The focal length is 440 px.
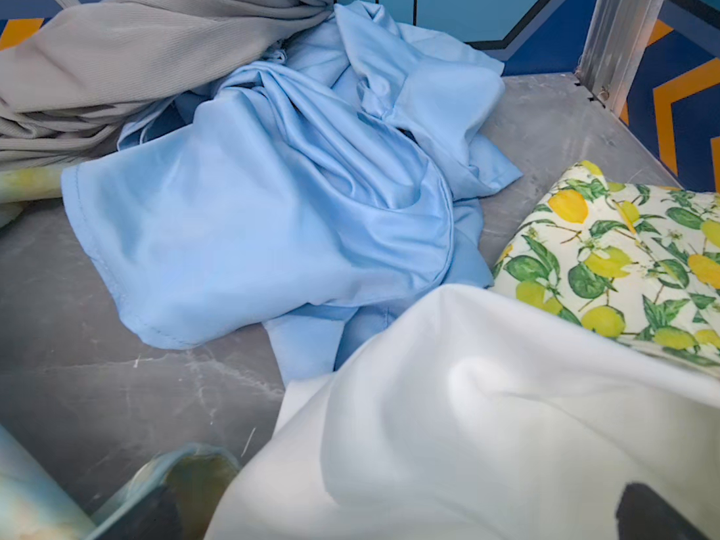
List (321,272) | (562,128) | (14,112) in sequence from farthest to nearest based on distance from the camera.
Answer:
(562,128), (14,112), (321,272)

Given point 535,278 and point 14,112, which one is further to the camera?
point 14,112

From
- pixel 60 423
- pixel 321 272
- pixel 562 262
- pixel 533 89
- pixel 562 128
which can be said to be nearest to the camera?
pixel 321 272

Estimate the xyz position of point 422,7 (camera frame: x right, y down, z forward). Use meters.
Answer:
(0.059, -0.226, 0.395)

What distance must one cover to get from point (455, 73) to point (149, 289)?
22.6 cm

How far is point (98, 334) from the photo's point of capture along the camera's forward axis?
0.762 ft

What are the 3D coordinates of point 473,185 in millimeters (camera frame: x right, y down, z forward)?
(73, -50, 273)

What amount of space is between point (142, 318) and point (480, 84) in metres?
0.242

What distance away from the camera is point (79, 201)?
0.200 m

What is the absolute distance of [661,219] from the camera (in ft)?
0.842

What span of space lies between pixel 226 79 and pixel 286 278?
0.138 metres

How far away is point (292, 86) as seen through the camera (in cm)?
24.1

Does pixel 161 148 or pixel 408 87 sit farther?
pixel 408 87

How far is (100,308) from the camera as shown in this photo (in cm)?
24.3

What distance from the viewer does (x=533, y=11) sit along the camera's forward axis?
0.403 metres

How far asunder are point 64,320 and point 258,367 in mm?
107

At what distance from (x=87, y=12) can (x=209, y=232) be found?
0.140 metres

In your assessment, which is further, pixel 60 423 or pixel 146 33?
pixel 146 33

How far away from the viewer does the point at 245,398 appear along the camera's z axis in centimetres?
20.4

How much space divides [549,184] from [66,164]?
0.305 m

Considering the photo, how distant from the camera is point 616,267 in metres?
0.221

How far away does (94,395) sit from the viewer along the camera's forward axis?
0.691 feet

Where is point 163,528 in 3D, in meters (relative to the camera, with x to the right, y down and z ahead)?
(-0.038, 0.048, 0.093)
